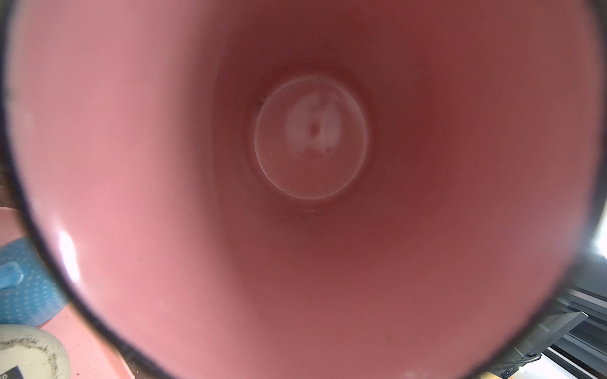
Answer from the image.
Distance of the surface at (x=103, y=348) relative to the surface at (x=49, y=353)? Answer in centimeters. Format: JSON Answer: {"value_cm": 13.1}
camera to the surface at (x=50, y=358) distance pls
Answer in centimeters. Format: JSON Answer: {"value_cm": 16.4}
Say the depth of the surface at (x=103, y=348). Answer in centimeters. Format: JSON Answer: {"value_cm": 26.6}
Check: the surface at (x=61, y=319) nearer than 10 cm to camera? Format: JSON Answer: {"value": false}
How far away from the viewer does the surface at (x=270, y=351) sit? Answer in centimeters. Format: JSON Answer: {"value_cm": 5.4}
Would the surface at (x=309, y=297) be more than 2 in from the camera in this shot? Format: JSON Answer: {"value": true}
